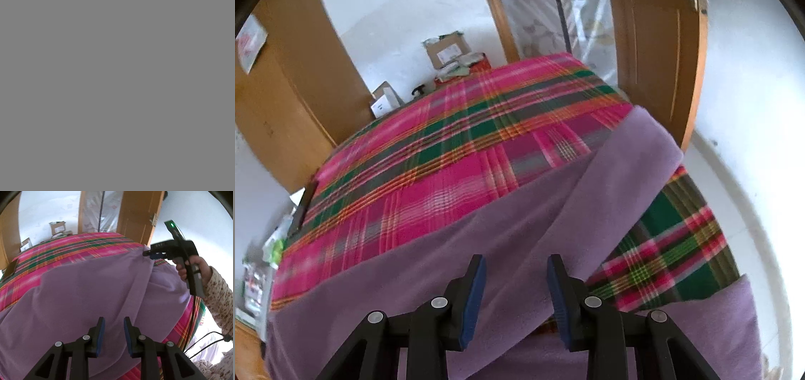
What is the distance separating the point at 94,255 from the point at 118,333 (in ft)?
0.874

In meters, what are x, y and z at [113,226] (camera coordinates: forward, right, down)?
(1.774, -0.064, -1.330)

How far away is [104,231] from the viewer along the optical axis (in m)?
1.773

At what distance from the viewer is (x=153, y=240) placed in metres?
1.368

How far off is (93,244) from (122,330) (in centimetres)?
38.8

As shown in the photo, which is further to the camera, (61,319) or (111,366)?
(61,319)

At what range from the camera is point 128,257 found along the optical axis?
30.5 cm

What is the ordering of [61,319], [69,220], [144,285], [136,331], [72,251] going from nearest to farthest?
[136,331]
[61,319]
[144,285]
[72,251]
[69,220]

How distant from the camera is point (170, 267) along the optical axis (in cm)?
33.6

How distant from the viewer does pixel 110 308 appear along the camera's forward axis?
0.163 meters

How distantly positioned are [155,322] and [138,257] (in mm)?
234

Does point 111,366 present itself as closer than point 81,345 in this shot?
No

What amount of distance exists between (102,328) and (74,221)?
1578mm

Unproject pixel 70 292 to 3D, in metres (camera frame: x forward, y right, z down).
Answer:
(0.170, -0.091, 0.012)

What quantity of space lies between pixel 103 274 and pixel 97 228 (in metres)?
1.870

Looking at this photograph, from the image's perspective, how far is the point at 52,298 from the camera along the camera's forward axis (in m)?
0.152

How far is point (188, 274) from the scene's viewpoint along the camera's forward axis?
174 mm

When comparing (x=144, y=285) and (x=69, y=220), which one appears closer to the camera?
(x=144, y=285)

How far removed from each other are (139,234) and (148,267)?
118.9cm

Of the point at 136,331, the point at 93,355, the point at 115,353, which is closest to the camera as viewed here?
the point at 93,355

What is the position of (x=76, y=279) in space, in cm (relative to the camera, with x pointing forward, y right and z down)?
(19.5, -8.8, -1.4)

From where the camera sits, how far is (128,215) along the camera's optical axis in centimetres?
129.7

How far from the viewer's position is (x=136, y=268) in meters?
0.262
